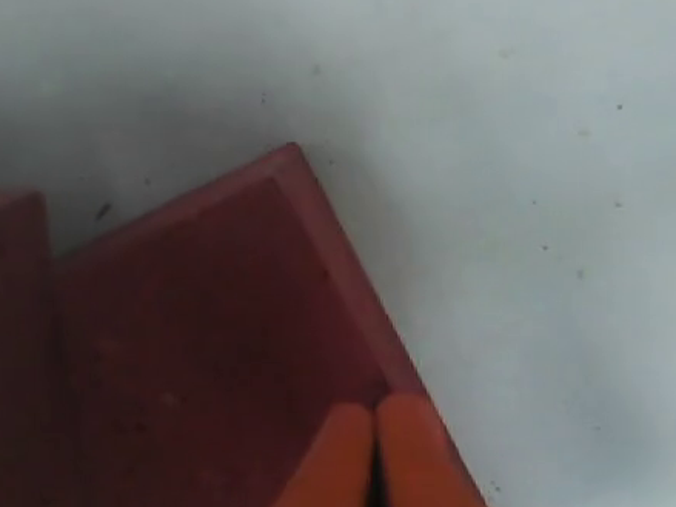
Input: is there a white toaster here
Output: No.
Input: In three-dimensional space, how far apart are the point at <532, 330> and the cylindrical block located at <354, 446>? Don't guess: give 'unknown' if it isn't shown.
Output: unknown
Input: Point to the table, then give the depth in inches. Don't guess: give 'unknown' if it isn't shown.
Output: <632, 150>, 6.9 inches
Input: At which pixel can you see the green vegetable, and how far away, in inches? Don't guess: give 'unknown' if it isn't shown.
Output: unknown
